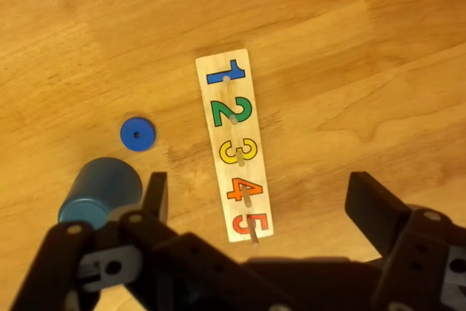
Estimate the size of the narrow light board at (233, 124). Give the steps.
True size ≈ 19.0 cm
Edge pixels: (220, 53), (250, 217)
Apparent size = √((250 − 220)² + (217 − 53)²) = 167 px
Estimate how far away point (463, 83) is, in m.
0.351
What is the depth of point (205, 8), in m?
0.333
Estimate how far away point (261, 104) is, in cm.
36.1
